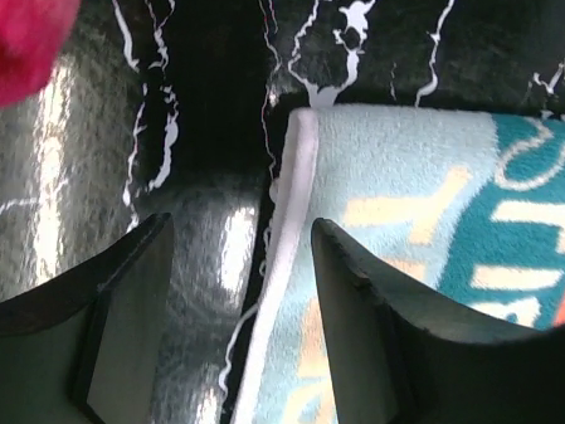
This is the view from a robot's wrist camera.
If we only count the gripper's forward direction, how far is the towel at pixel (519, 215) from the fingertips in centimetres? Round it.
2 cm
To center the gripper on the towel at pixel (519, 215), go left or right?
right
